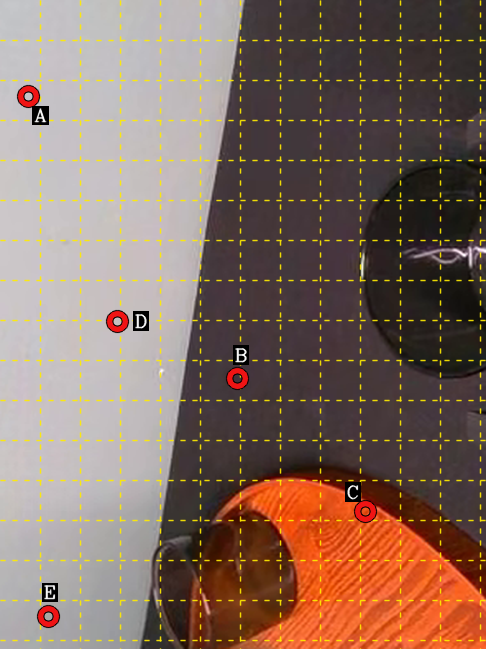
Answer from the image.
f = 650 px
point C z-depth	316 millimeters
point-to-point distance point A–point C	269 millimeters
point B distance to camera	408 millimeters
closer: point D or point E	point D
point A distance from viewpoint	334 millimeters
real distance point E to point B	280 millimeters
